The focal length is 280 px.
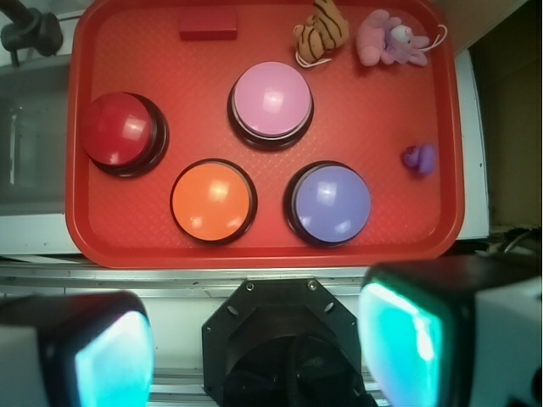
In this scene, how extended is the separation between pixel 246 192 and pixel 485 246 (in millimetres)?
279

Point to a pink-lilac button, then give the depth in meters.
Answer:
[272,102], 0.262 meters

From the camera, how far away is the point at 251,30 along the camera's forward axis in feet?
0.982

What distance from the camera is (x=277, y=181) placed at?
0.294m

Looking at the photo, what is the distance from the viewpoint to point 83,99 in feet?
0.953

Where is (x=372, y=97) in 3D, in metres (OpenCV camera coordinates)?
(0.124, -0.118, 0.295)

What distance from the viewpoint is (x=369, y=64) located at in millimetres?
283

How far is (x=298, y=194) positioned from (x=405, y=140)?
140mm

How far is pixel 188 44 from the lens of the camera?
29.8 cm

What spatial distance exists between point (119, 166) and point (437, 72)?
352 mm

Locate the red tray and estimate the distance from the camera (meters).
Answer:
(84,211), 0.292 meters

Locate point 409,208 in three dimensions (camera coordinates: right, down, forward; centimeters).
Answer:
(16.1, 0.1, 29.3)

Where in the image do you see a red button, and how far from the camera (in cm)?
(120,131), 26.1 cm

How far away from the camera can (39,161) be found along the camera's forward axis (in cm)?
30.7

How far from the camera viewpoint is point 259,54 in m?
0.298

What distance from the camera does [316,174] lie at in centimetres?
26.1

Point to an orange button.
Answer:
[212, 201]

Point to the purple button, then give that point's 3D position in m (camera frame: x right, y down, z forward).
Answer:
(332, 203), at (0.068, -0.004, 0.257)
